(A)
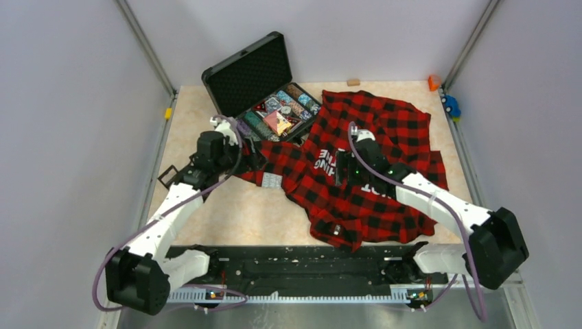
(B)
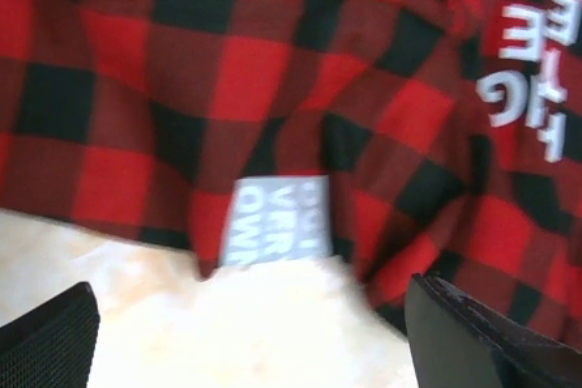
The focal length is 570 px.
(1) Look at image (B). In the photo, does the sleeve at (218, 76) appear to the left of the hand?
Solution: Yes
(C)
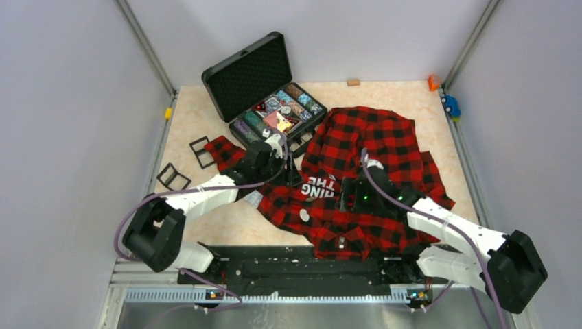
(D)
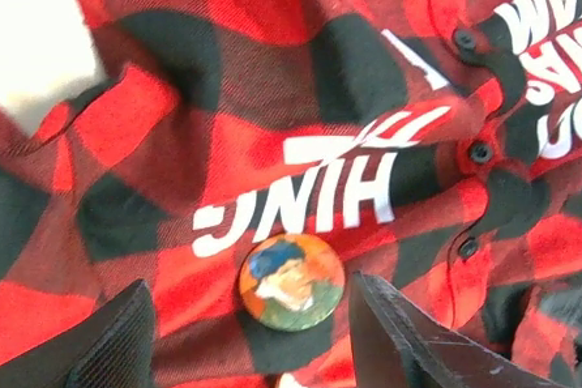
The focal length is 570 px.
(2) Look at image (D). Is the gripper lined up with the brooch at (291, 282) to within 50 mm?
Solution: No
